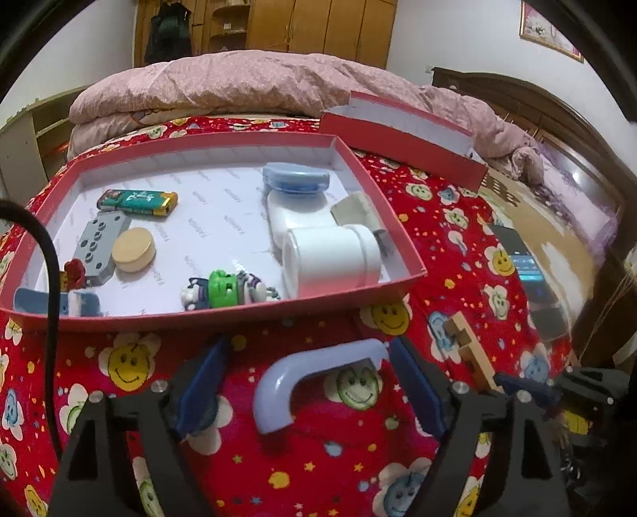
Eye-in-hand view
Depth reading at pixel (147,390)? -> Close to 6.5cm.
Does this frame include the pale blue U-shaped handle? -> Yes
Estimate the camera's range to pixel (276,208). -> Looks like 15.3cm.
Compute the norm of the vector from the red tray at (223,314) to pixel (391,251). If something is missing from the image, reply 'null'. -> Approximately 11.4cm.
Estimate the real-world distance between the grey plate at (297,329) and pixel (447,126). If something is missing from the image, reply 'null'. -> null
